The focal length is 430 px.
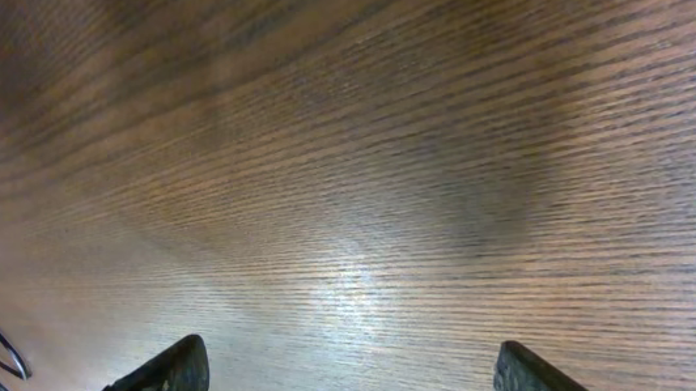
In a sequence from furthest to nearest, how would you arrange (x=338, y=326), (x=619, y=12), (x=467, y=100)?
1. (x=338, y=326)
2. (x=467, y=100)
3. (x=619, y=12)

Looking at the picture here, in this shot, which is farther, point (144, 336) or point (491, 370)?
point (144, 336)

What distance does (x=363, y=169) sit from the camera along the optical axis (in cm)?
12.1

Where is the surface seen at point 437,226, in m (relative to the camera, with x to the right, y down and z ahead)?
(0.025, 0.009, 0.117)

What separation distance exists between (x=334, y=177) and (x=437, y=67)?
0.151 feet

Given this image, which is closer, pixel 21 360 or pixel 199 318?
pixel 199 318

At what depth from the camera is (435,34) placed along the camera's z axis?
0.094 metres

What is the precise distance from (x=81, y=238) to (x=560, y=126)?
25.8cm

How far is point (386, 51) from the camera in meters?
0.102

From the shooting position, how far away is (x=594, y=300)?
103 mm

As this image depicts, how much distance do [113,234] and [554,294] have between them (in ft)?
0.692

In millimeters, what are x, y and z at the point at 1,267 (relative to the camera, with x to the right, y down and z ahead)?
(-295, 61, 362)

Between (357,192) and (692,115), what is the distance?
79 millimetres

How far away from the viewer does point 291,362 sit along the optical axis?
0.630ft

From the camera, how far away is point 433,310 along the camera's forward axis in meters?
0.133

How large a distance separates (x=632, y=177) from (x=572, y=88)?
23 mm

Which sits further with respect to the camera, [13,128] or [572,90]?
[13,128]

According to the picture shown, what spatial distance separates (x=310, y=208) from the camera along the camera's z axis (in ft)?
0.456

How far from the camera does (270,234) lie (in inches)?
6.15

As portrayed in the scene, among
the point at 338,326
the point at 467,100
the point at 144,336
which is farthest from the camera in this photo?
the point at 144,336

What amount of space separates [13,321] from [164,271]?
0.350 meters

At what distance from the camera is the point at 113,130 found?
6.97 inches

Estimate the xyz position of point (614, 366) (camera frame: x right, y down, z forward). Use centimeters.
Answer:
(7.0, 4.5, 10.9)
